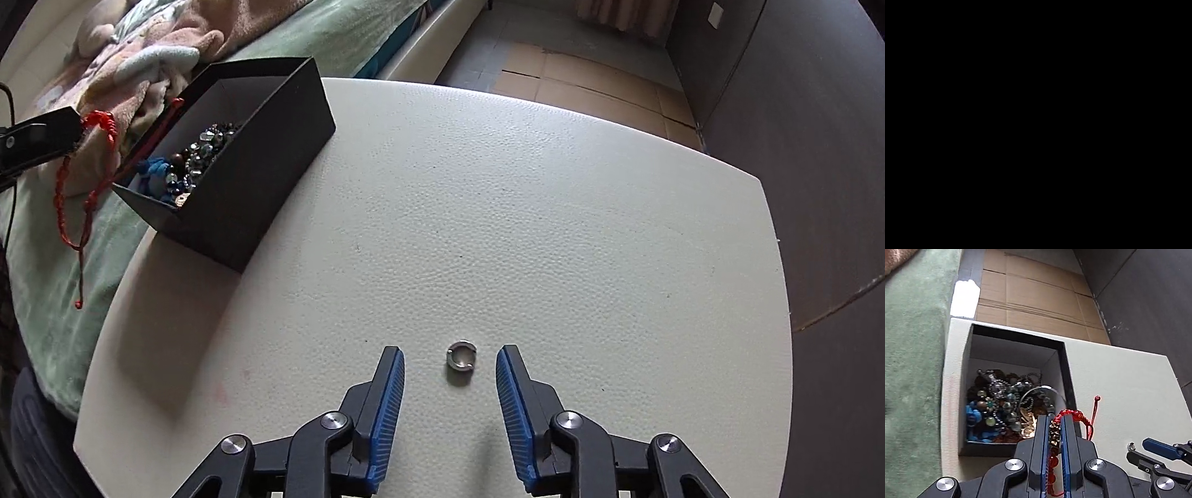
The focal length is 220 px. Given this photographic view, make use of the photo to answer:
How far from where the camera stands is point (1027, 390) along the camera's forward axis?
231 mm

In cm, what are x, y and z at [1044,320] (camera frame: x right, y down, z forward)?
(2.8, -24.9, 102.1)

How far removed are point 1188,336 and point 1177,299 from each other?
0.562 ft

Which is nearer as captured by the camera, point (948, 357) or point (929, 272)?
point (948, 357)

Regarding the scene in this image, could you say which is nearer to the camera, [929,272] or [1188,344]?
[929,272]

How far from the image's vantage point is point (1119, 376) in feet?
1.15

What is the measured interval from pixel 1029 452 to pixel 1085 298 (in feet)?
4.29

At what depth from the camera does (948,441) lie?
197mm

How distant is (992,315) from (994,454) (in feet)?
2.62

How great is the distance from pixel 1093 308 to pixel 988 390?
117.2 cm

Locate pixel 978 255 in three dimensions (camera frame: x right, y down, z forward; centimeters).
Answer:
(-34.4, -65.5, 108.8)

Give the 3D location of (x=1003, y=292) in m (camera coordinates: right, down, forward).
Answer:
(-0.172, -0.389, 1.010)

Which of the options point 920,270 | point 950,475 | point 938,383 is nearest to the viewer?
point 950,475

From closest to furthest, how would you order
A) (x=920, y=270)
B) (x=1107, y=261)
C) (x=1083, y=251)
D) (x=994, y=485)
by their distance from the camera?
(x=994, y=485)
(x=920, y=270)
(x=1107, y=261)
(x=1083, y=251)

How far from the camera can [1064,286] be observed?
124.2 centimetres

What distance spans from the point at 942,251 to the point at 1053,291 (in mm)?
903

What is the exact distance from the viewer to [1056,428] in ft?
0.40

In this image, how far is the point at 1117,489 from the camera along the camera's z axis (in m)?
0.06

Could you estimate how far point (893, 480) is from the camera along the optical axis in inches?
6.09

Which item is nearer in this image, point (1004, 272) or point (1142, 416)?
point (1142, 416)

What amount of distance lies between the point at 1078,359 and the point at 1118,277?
1.00 m

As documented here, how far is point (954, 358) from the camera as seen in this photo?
24.5 cm

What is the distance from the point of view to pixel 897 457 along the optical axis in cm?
16.8
